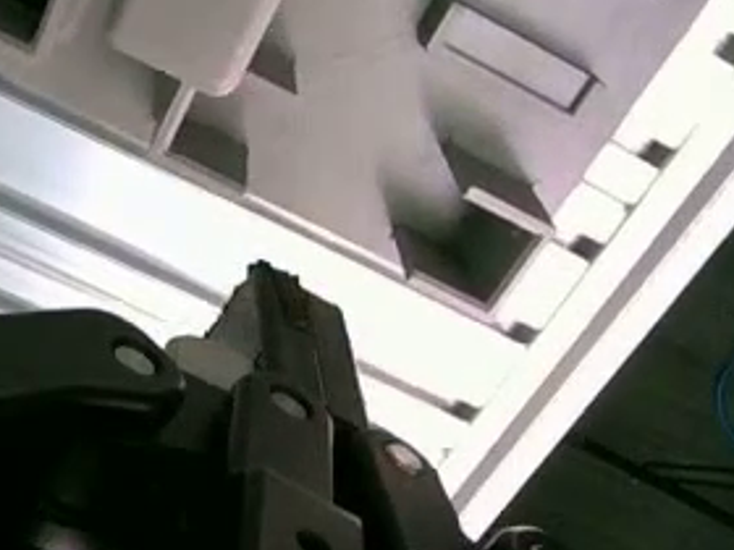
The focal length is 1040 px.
the spot at pixel <184, 216> distance from viewpoint: 37.6 cm
the spot at pixel <564, 297> distance from viewpoint: 40.6 cm
the spot at pixel <515, 307> distance from viewpoint: 40.6 cm
